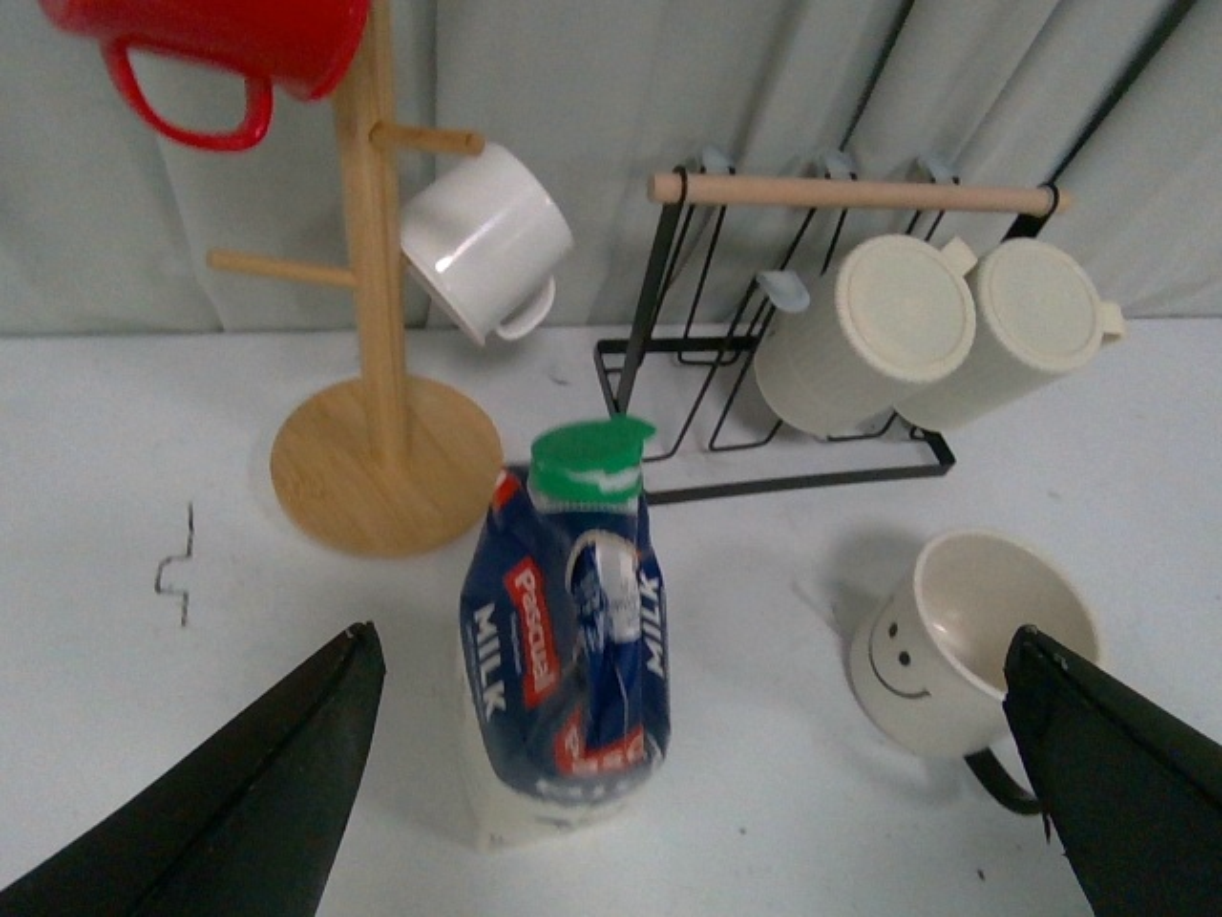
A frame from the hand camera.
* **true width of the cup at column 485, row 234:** 70 mm
